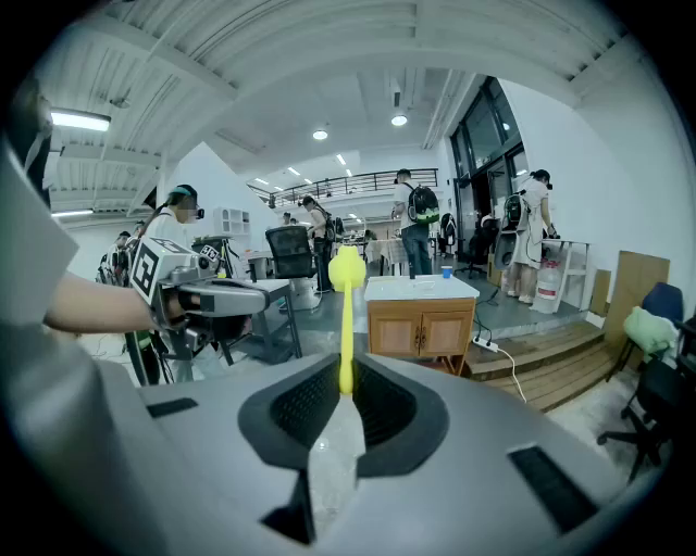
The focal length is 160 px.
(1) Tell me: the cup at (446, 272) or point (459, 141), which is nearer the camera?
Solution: The cup at (446, 272), by the look of it.
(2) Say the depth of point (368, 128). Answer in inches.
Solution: It's roughly 185.7 in from the lens.
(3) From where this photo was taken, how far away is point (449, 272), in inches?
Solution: The camera is 40.4 in from point (449, 272).
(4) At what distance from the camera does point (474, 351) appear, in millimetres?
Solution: Approximately 1028 mm.
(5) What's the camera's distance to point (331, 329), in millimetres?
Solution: Its depth is about 1511 mm.
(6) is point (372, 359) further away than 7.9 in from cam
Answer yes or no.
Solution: no
